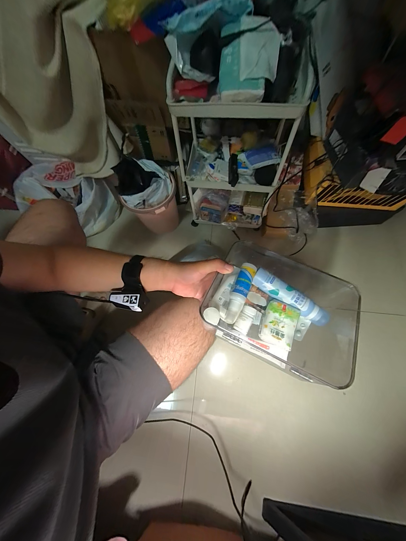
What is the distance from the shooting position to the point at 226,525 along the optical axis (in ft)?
1.856

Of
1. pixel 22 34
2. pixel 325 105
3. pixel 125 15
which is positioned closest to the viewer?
pixel 125 15

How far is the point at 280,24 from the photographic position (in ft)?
1.245

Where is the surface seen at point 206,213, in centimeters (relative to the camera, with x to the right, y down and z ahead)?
(1.3, -23.7, 79.1)

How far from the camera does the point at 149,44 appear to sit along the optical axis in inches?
15.97

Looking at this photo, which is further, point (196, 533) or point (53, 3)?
point (196, 533)

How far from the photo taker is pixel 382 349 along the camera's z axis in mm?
708

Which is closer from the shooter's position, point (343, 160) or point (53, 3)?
point (53, 3)

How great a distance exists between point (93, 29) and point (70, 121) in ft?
0.928

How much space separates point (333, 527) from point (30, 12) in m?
1.472

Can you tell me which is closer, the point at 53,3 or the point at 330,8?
the point at 53,3

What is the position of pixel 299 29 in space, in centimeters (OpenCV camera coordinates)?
(20.9, -52.4, 40.4)

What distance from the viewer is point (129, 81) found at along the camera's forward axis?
49.9 cm

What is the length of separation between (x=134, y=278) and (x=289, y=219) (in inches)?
24.09

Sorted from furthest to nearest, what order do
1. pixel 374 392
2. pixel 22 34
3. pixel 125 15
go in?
pixel 374 392 > pixel 22 34 > pixel 125 15

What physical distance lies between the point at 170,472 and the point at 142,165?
1033 millimetres

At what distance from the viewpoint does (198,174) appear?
2.091 feet

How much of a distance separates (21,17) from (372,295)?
1.339 m

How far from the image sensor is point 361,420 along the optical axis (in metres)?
0.624

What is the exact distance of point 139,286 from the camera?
1.187ft

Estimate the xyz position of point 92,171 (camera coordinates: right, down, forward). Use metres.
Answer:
(-0.457, -0.411, 0.778)

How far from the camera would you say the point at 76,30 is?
1.397 ft

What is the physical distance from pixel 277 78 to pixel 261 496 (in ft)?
3.546
